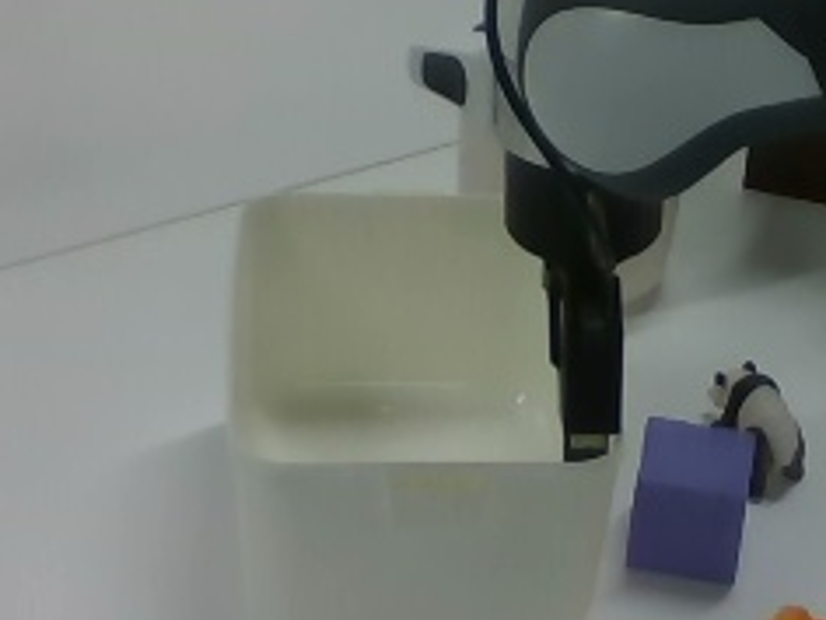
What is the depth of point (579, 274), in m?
0.972
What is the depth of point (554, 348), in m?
0.996
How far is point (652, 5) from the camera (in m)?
0.760
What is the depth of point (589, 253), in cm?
96.5
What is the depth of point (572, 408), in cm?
97.1
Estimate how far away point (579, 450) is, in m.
1.007
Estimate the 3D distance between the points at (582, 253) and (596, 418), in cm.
7.7
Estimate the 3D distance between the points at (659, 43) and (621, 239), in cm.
21.7
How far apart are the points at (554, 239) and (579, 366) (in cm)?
5.8
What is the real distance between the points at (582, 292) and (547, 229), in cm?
3.6
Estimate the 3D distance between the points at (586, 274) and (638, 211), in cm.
3.8
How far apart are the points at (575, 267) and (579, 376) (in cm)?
4.9
